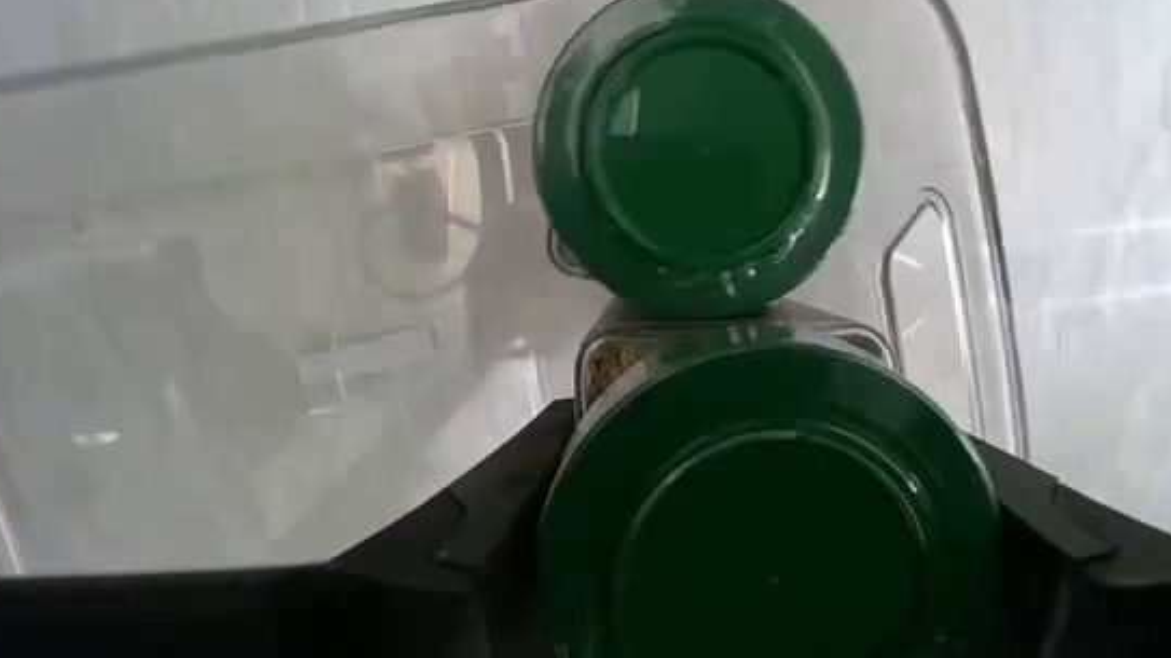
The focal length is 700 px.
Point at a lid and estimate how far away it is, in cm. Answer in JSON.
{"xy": [770, 514], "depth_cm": 7.1}
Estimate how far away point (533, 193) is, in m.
0.200
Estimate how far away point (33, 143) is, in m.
0.189
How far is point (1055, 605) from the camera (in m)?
0.061
